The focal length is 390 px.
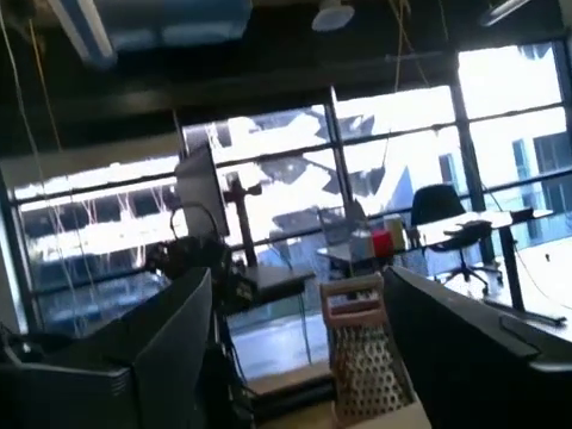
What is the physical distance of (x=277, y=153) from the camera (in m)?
4.051

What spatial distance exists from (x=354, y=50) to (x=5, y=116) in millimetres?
3507

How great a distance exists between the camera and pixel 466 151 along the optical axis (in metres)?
4.598

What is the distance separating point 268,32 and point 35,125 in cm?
244.1

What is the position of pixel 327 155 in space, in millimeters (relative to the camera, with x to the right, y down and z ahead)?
(436, -634, 4175)

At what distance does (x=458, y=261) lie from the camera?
4273mm

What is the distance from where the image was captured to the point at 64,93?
3477mm

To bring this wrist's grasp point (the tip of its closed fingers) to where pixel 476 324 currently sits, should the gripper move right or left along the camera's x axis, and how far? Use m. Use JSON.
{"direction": "right", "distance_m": 0.030}

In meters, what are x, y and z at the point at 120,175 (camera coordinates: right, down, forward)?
(-1.633, -0.383, 3.725)

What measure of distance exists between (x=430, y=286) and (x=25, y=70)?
4348mm

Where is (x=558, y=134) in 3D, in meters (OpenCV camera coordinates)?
(3.354, -0.993, 4.887)

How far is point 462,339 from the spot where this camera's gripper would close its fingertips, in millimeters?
47

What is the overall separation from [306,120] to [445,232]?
1.902m

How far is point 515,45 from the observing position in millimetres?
4705

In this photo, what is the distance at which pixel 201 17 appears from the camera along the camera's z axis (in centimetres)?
325.6

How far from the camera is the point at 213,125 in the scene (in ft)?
12.761

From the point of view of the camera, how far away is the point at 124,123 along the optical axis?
371.4cm

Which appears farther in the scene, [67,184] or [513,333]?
[67,184]

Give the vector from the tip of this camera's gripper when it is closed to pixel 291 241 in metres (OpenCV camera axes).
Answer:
(0.046, 0.262, 3.948)

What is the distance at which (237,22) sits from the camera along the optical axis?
3445mm

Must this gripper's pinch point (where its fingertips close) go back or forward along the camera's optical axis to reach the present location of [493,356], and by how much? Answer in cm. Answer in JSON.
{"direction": "back", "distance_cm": 4.5}

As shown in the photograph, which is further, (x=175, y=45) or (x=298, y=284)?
(x=175, y=45)

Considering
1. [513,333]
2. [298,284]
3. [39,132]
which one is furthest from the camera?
[39,132]

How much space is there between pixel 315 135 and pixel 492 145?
2211 mm

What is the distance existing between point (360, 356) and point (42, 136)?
386.6 cm

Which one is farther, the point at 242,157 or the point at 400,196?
the point at 400,196

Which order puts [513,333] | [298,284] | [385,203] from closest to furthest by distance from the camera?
[513,333] → [298,284] → [385,203]
